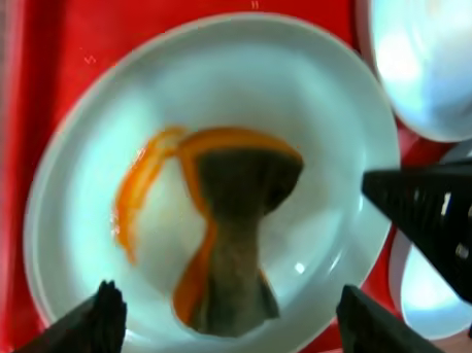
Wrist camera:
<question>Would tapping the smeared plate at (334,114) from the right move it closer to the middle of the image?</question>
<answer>yes</answer>
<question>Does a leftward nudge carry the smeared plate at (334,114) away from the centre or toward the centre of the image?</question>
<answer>toward the centre</answer>
